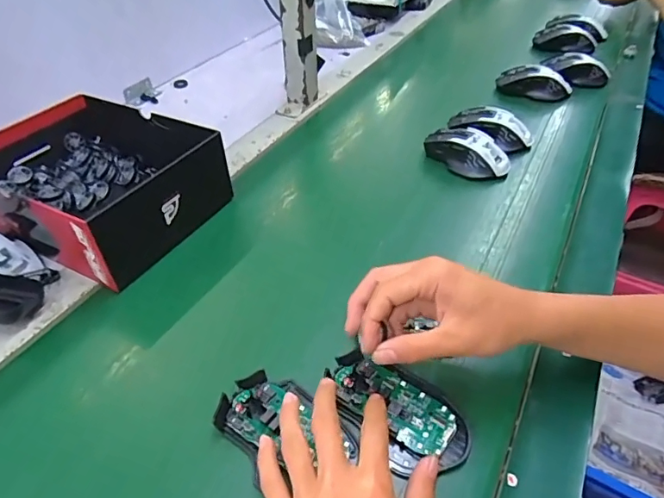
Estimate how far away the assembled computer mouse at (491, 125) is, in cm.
66.8
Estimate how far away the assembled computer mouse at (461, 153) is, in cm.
63.0
